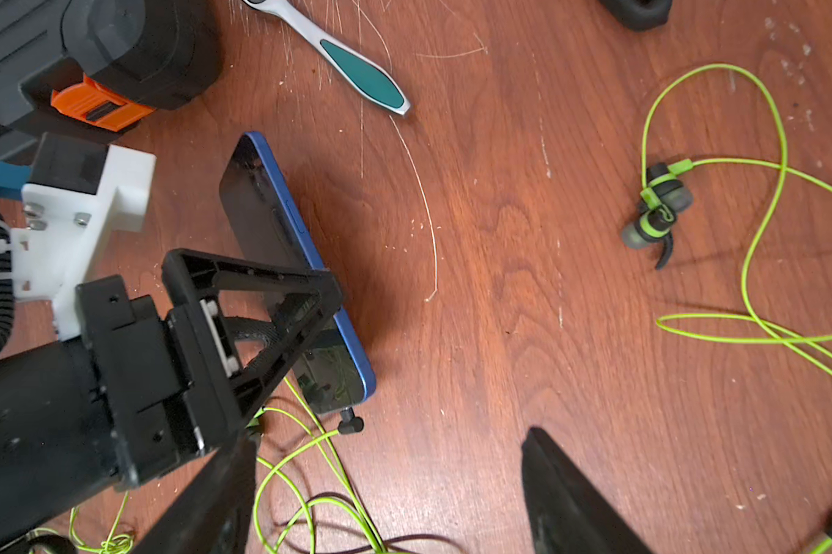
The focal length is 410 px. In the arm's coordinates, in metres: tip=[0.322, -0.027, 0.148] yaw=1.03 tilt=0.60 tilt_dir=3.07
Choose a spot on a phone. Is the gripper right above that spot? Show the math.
Phone: pixel (334, 373)
Going straight down, the gripper lands at: (467, 337)
Error right in the picture ≈ -0.065 m
Error up in the picture ≈ -0.016 m
Picture right, in the arm's axes = (cos(yaw), sin(yaw)) = (cos(1.03), sin(1.03)) = (0.515, 0.857)
Picture up, in the arm's axes = (-sin(yaw), cos(yaw)) = (-0.857, 0.515)
Move = error right × picture right + error up × picture up = -0.065 × (0.515, 0.857) + (-0.016) × (-0.857, 0.515) = (-0.020, -0.064) m
Goal = tip + move = (0.322, -0.027) + (-0.020, -0.064) = (0.302, -0.091) m
Distance to move = √((-0.020)² + (-0.064)²) = 0.067 m
Lined up (within 0.02 m)? 0.067 ≥ 0.02, so no
